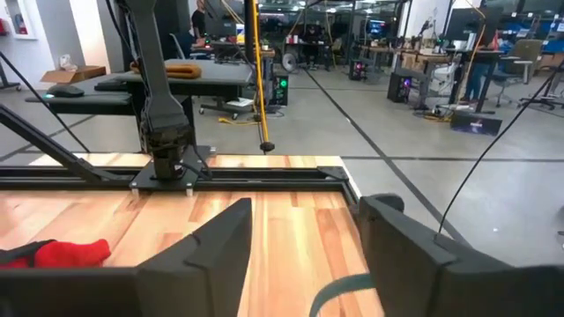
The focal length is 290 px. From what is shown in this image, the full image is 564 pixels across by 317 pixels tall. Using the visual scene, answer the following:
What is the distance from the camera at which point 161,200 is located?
1.809 feet

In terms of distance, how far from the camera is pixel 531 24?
15.059ft

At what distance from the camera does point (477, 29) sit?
3659 mm

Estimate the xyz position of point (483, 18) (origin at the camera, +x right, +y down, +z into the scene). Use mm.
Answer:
(2569, -1791, 3555)

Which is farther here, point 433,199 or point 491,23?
point 491,23

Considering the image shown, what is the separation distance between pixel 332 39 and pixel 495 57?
331.2 centimetres

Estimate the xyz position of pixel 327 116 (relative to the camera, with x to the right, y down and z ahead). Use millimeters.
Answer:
(687, -624, 4096)

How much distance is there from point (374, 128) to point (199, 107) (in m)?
2.52

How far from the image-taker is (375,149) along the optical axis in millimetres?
3051

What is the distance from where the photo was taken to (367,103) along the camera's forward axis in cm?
486.0

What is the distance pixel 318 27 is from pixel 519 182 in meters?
4.85

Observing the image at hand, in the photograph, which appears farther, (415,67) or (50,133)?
(415,67)

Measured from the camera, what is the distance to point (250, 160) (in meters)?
0.72

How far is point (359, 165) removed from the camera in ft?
8.89

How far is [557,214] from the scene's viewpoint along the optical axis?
6.739 feet

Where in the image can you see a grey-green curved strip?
(344, 291)

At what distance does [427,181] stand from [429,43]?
341.3 cm

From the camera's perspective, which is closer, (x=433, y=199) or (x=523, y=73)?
(x=433, y=199)
